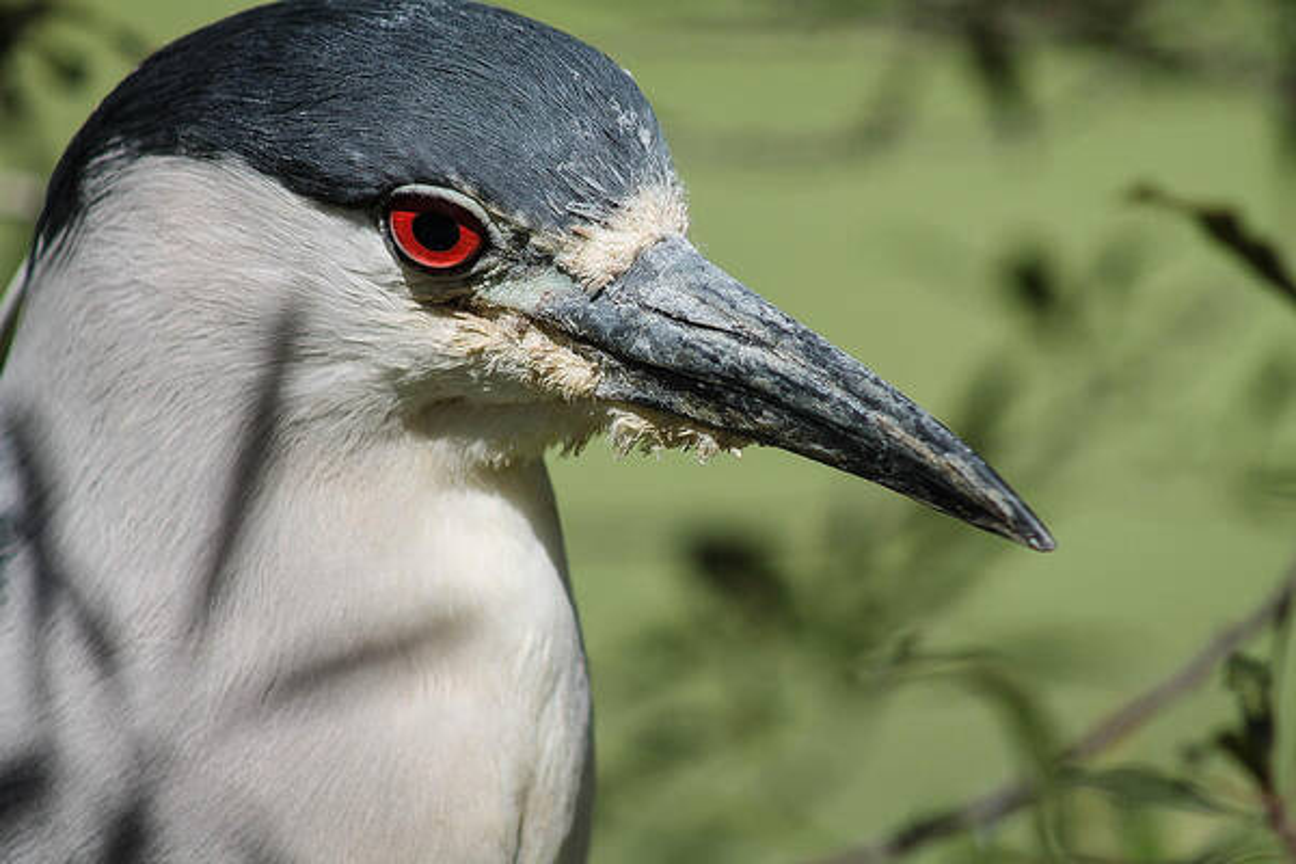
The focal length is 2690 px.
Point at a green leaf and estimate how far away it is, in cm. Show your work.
Position in the image: (1145, 789)
Endpoints: (1065, 774), (1232, 811)
Size in the image = √((1232 − 1065)² + (811 − 774)²) = 171 px
Real size ≈ 3.0 cm
Distance from the camera = focal length × real size ÷ size in the image = 2690 × 3.0 ÷ 171 = 47.2 cm
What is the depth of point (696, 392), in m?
0.499
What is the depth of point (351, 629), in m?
0.499
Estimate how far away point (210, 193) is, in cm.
48.9
